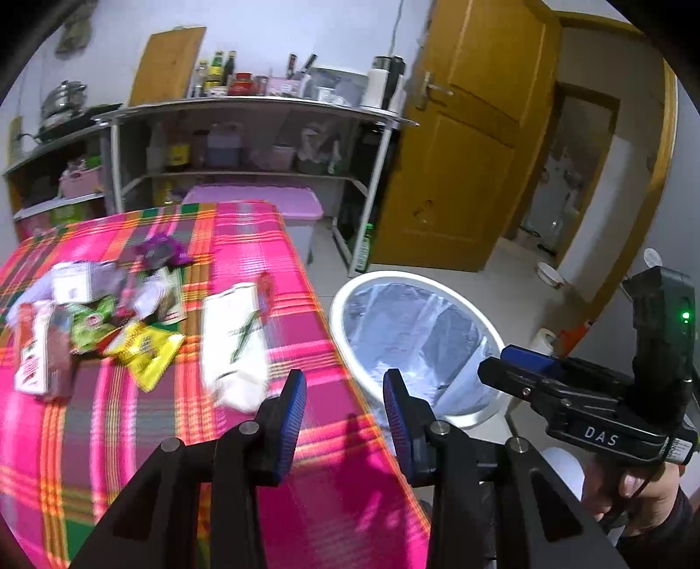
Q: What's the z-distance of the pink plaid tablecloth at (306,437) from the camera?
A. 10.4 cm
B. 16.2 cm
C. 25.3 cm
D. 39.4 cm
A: B.
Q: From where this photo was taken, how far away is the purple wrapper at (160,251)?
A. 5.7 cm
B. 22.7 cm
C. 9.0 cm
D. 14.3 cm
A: B.
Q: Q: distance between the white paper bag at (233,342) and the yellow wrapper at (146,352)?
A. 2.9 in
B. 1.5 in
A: A.
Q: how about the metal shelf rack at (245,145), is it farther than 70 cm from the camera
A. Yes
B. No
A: A.
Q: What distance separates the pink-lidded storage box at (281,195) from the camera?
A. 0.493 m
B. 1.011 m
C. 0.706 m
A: B.
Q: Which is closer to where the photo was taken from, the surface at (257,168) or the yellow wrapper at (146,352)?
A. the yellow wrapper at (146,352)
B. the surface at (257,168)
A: A.
